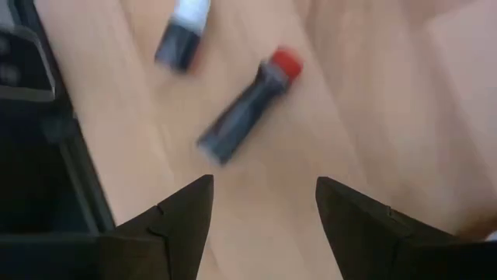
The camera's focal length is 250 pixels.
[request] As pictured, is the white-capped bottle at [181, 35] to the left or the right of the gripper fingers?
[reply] Left
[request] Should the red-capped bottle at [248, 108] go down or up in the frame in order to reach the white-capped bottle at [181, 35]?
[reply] Up
